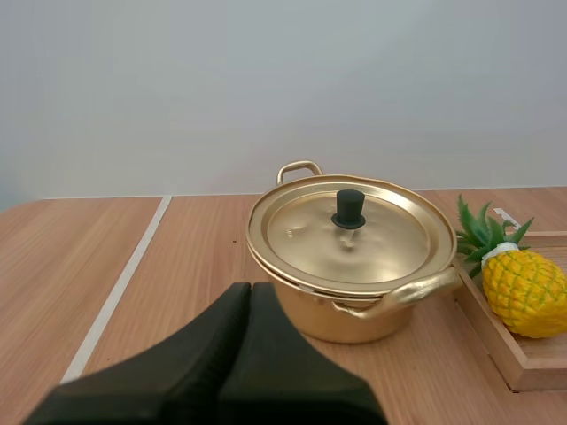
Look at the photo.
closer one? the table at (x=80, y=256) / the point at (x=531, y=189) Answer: the table at (x=80, y=256)
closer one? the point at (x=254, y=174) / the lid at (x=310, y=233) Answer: the lid at (x=310, y=233)
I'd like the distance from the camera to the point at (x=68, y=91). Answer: 41.4 cm
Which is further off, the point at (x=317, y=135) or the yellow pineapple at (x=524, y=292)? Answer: the point at (x=317, y=135)
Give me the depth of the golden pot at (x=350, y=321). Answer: 24.7 cm
